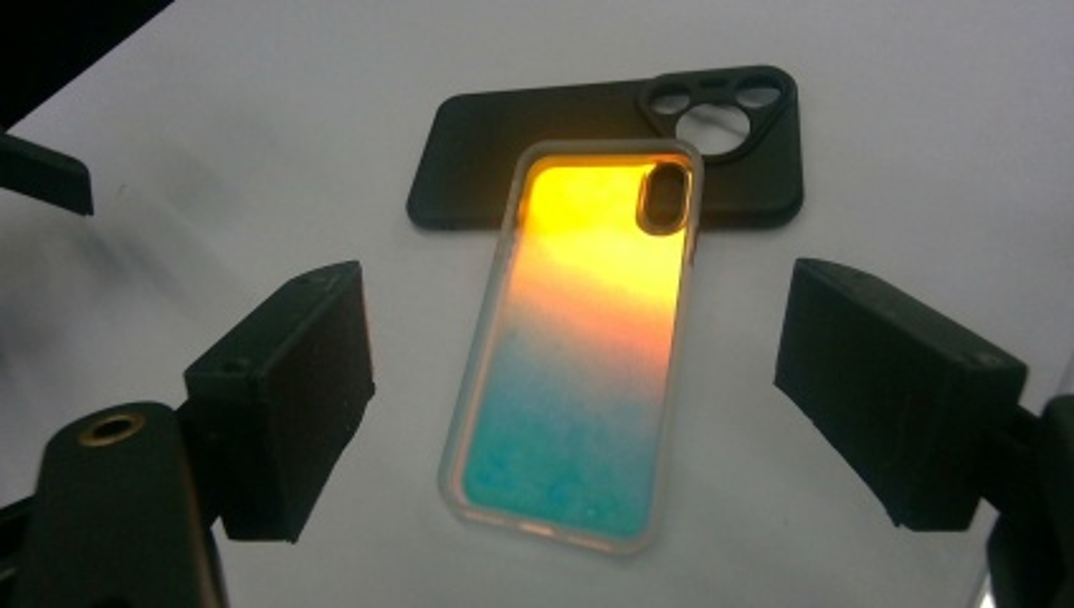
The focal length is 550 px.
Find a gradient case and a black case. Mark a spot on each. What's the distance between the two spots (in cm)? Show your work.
Gradient case: at (583, 343), depth ≈ 20.4 cm
Black case: at (535, 122), depth ≈ 25.1 cm
Gap across the image ≈ 9.9 cm
Depth gap = 25.1 - 20.4 = 4.7 cm
Straight-line distance = √(gap across the image² + depth gap²) = √(9.9² + 4.7²) = 11.0 cm
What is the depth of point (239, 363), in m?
0.07
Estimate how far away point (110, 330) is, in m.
0.27
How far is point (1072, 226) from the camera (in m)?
0.18
